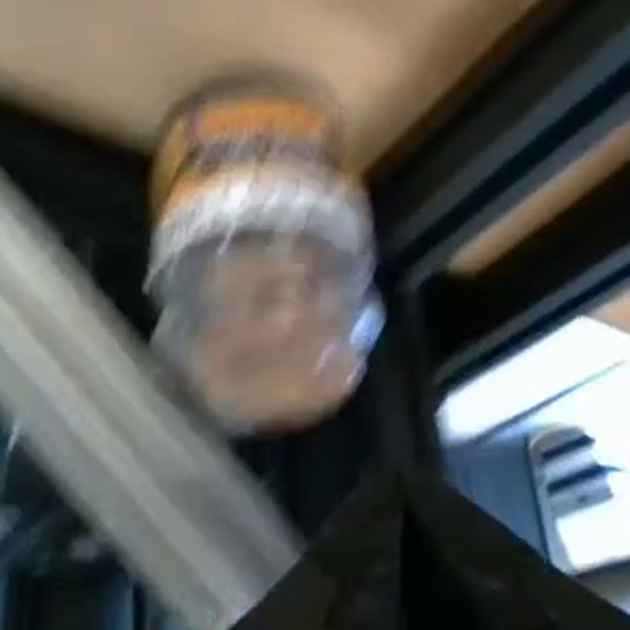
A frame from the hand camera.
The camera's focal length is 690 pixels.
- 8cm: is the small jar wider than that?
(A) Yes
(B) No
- (B)
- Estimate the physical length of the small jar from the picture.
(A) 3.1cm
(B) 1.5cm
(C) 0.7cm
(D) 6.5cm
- (D)
